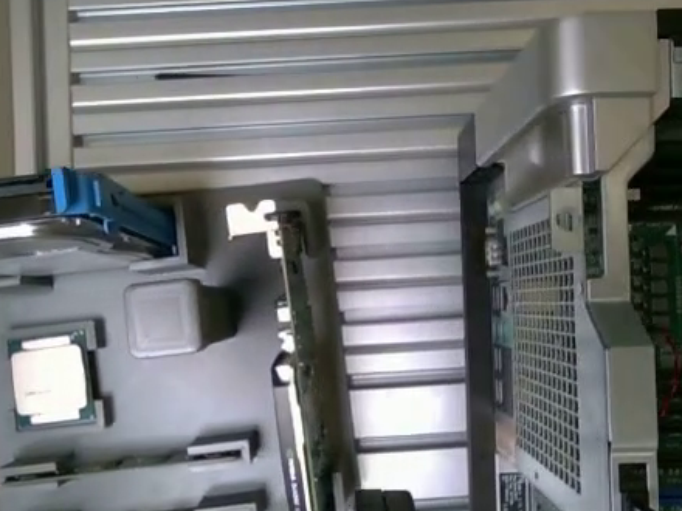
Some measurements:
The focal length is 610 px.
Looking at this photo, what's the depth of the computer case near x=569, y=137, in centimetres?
Looks like 22.5 cm.
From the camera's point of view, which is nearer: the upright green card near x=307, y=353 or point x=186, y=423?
That's the upright green card near x=307, y=353.
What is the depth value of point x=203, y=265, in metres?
Somewhere near 0.371 m.
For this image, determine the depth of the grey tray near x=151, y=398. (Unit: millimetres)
About 365 mm.
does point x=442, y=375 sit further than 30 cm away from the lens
Yes.
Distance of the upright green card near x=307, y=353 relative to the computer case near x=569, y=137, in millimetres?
Somewhere around 165 mm.
